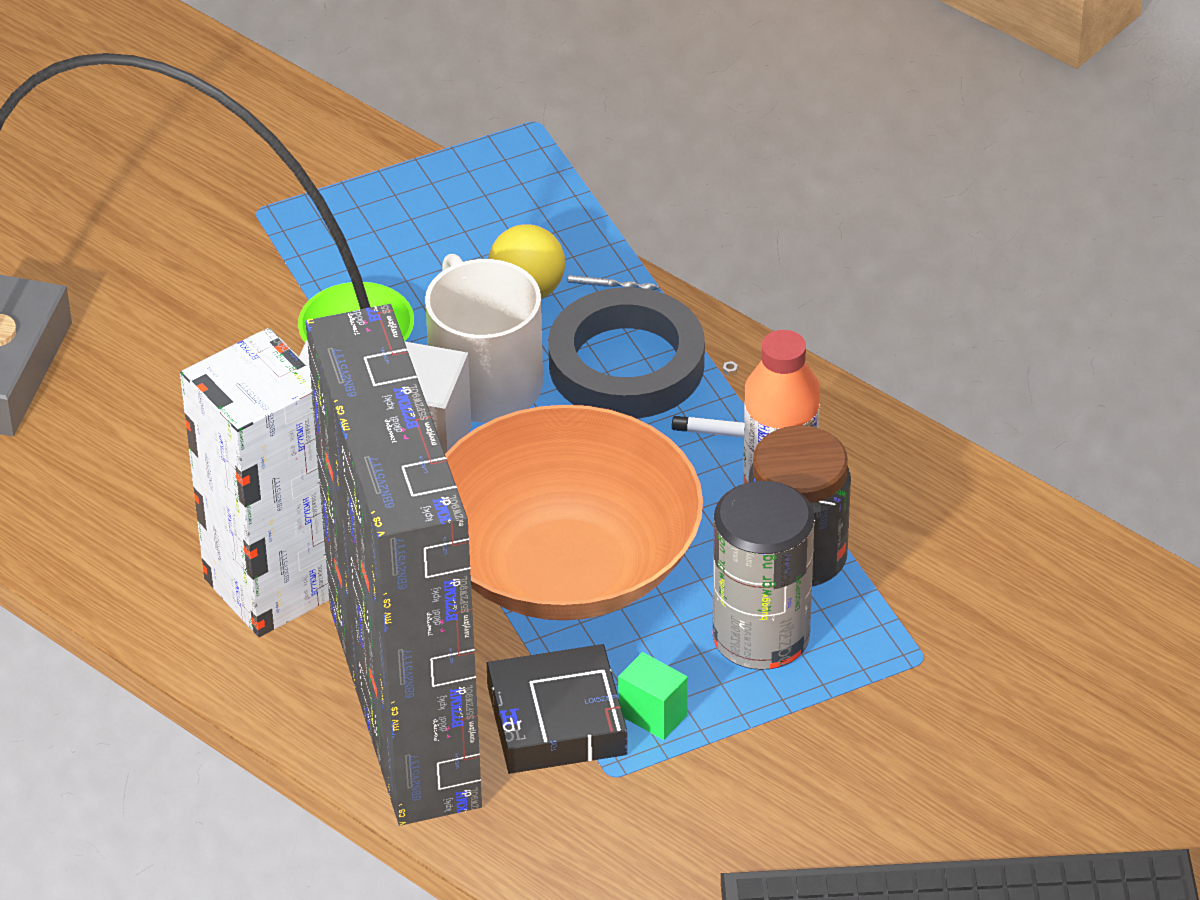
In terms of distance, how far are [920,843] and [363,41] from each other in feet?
6.29

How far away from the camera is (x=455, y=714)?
2584 millimetres

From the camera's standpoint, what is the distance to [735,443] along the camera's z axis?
2.89m

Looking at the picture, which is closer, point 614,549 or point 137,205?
point 614,549

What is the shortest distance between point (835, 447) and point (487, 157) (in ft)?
1.61

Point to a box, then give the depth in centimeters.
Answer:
(396,562), 247.2 centimeters

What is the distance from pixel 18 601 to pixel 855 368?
137.3cm

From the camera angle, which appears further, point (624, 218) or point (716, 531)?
point (624, 218)

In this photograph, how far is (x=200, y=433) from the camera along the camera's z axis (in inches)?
105.53

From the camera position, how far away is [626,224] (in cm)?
414.8

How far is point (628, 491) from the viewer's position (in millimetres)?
2829

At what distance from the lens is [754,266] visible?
4.10m

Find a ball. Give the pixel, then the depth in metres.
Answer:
[532,254], 2.955 metres

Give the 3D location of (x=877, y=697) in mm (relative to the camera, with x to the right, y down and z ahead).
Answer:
(185, 165, 2720)

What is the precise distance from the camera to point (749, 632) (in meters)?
2.71

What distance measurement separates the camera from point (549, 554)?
9.215 feet

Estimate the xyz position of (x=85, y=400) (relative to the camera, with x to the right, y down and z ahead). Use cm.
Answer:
(-37.0, -3.6, 292.8)

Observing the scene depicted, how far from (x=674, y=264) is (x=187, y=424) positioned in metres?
1.46

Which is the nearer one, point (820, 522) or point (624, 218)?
point (820, 522)
